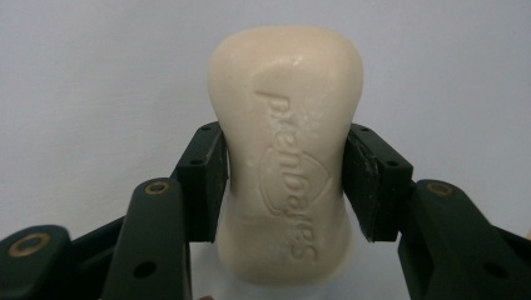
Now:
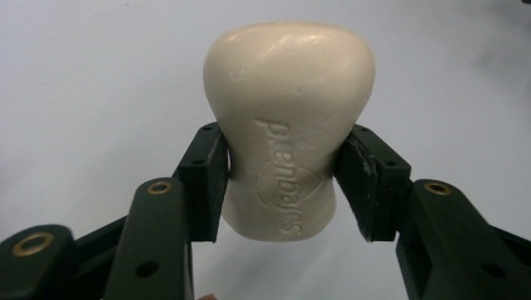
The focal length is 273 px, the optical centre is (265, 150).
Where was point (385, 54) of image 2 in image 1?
out of view
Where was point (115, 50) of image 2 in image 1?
out of view
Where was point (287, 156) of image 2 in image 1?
moved
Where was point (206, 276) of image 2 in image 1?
hidden
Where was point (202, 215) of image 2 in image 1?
on the gripper
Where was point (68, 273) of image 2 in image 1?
on the gripper
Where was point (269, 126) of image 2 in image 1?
moved
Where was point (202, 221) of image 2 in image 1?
on the gripper
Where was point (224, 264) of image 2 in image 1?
hidden
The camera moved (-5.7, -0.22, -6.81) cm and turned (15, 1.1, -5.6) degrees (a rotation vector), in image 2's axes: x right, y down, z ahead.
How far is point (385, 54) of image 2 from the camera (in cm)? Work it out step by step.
Same point in image 1: out of view, so can't triangulate
Depth by eye ≈ 25.3 cm
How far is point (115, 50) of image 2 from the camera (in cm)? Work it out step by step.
Same point in image 1: out of view, so can't triangulate
Depth by eye ≈ 22.3 cm
